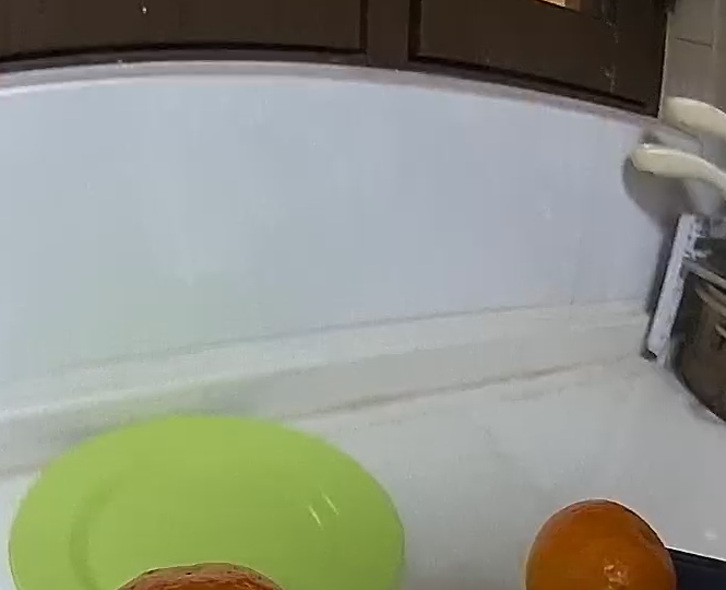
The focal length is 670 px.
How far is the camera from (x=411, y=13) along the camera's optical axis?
1.750 ft

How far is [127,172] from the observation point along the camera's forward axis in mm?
388

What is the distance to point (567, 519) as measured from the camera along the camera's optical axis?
0.164 m

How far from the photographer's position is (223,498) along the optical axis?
1.287ft

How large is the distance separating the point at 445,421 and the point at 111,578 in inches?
11.69

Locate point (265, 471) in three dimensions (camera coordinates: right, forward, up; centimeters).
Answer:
(-6.2, 41.7, -11.3)

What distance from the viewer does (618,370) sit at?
681mm

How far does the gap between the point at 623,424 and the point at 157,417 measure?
0.407 meters

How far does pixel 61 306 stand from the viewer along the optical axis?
394 millimetres

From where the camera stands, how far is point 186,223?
421mm

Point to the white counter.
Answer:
(532, 441)

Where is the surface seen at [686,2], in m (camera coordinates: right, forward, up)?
(0.386, 0.663, 0.352)

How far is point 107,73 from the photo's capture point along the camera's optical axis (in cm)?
38.1

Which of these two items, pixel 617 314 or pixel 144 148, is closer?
pixel 144 148

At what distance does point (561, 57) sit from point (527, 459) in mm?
391

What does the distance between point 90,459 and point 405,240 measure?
0.926ft

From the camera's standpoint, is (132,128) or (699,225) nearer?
(132,128)

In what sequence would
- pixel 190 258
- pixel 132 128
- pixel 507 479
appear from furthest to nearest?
pixel 507 479 → pixel 190 258 → pixel 132 128
